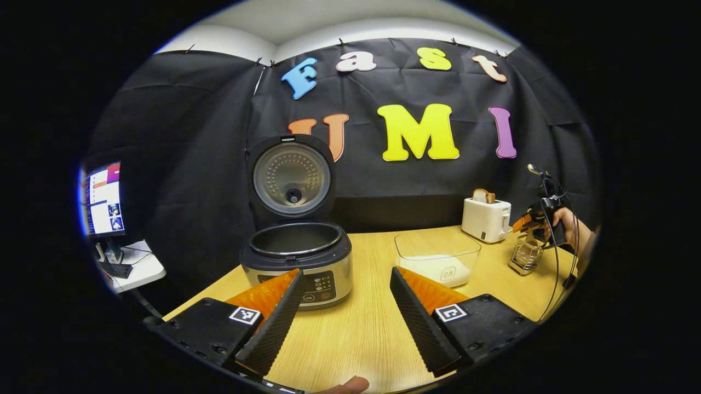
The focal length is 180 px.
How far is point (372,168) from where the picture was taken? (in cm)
72.1 centimetres
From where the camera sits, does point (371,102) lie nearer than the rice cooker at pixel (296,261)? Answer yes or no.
No
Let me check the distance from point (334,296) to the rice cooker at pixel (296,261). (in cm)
9.2 centimetres
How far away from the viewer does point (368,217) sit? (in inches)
29.9 inches
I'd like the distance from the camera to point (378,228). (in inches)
30.3 inches
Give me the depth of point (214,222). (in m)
0.674 metres
